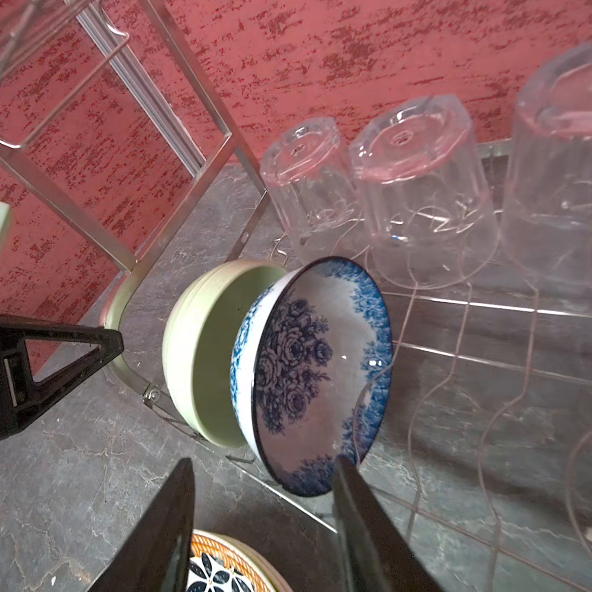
If I push the rack at [547, 469] from its left side, will it move away from the centre or toward the centre of the photo?
away from the centre
To shove the rack at [547, 469] toward the middle of the image, which side of it do you press on, left or right?
right
